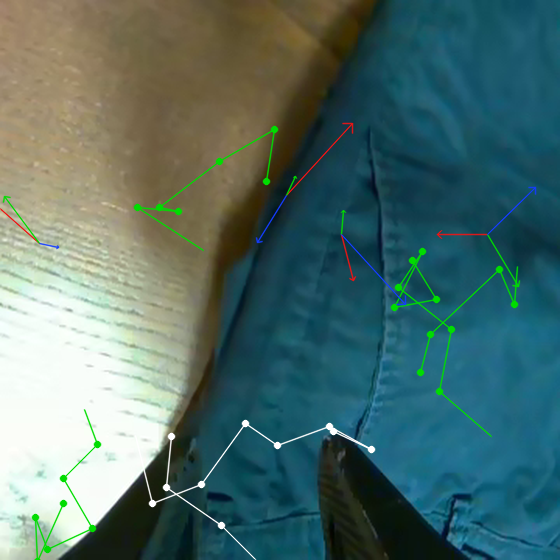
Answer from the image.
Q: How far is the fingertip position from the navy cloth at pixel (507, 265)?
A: 19.0 cm
